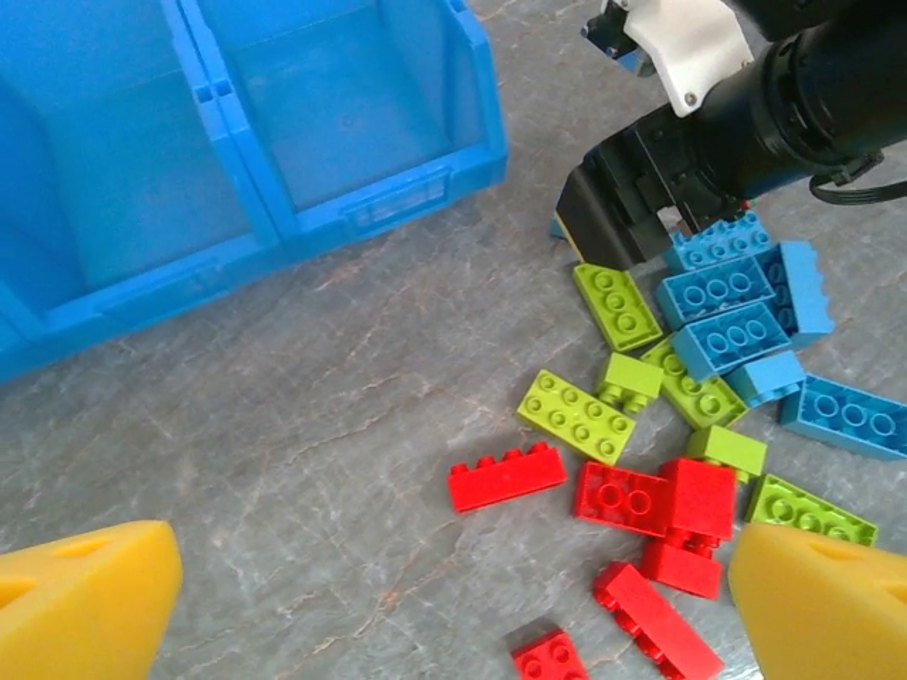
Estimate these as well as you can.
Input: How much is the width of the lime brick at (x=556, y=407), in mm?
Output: 31 mm.
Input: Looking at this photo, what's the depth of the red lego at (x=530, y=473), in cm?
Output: 30.7 cm.
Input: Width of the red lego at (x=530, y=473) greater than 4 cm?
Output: No.
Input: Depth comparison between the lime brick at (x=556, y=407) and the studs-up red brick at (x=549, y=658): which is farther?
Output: The lime brick.
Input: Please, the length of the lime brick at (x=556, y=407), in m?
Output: 0.063 m.
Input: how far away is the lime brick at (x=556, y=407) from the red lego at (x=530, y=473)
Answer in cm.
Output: 4.6 cm.
